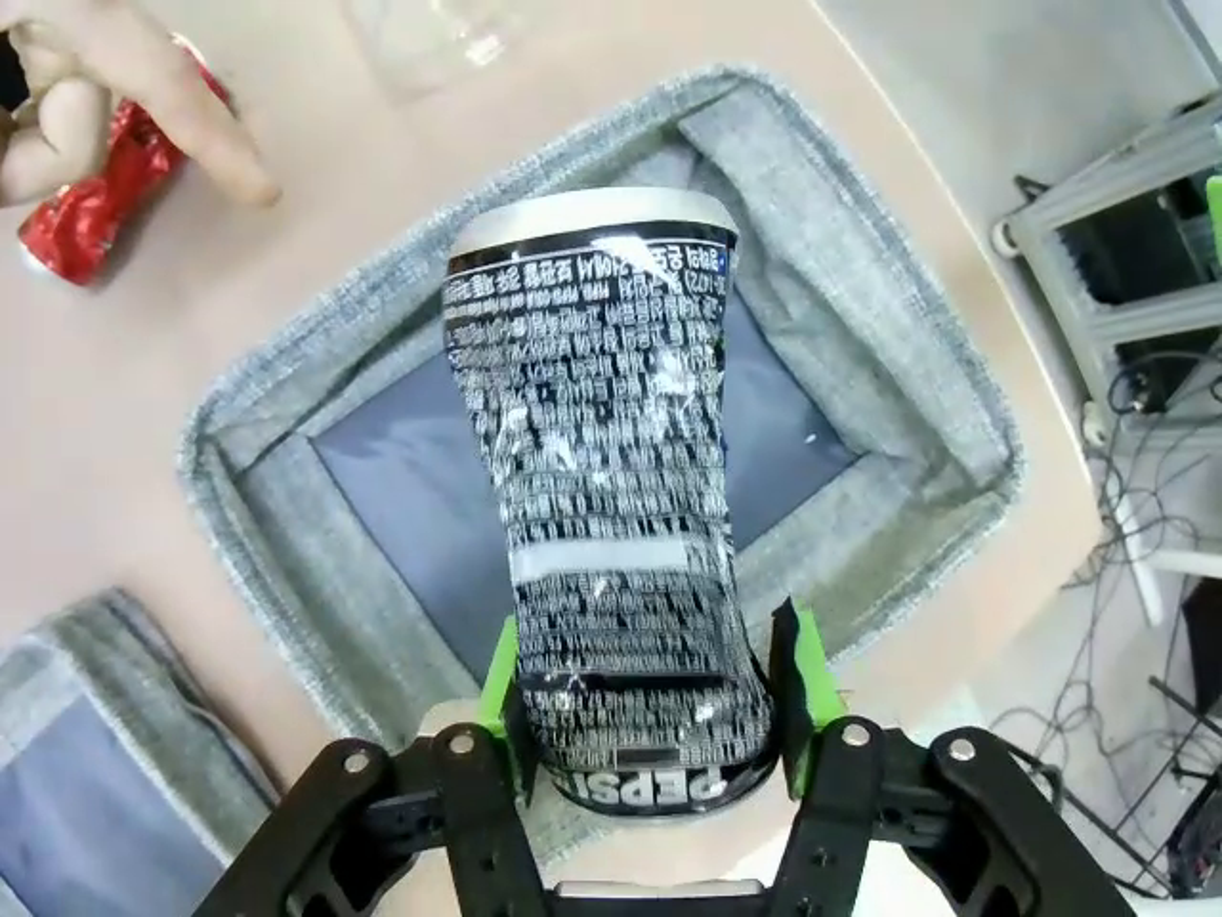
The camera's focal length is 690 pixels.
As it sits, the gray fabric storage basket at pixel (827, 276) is 8.6 cm tall.
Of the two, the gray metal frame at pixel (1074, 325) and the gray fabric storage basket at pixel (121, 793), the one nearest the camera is the gray fabric storage basket.
